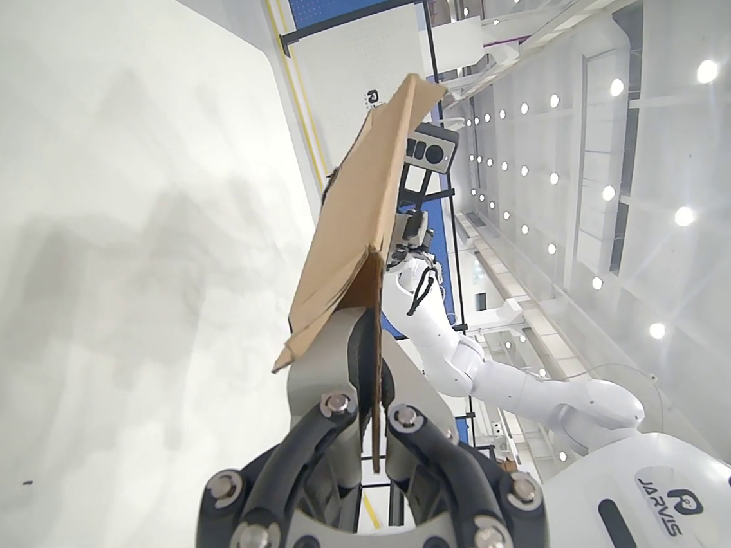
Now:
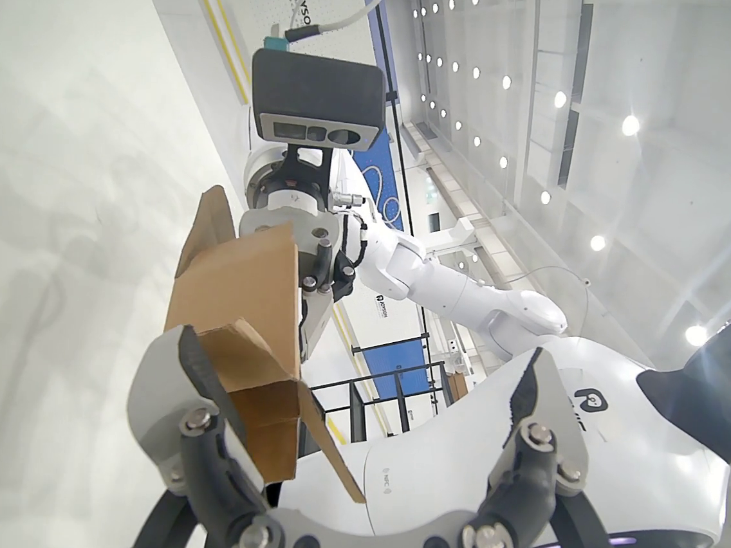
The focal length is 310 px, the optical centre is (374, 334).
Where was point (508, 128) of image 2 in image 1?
[555, 218]
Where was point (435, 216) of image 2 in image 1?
[482, 296]
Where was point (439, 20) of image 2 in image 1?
[490, 127]
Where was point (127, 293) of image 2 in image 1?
[246, 356]
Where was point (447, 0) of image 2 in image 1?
[498, 110]
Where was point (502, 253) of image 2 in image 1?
[552, 335]
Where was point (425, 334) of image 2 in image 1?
[470, 414]
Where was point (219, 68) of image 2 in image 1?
[303, 166]
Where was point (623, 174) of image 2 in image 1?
[679, 263]
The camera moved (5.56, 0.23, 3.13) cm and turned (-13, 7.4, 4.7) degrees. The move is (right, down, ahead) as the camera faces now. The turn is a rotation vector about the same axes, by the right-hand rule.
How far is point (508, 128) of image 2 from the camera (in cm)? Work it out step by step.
In image 1: (555, 218)
Lens distortion: too large to triangulate
Depth ≈ 482.3 cm
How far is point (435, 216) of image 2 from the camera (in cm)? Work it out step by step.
In image 1: (482, 296)
Lens distortion: small
Without the rotation = (482, 296) rotated by (13, -7.4, -4.7) degrees = (437, 217)
Parallax in x = 437 − 435 = 2 px, too small to triangulate
Depth ≈ 623.7 cm
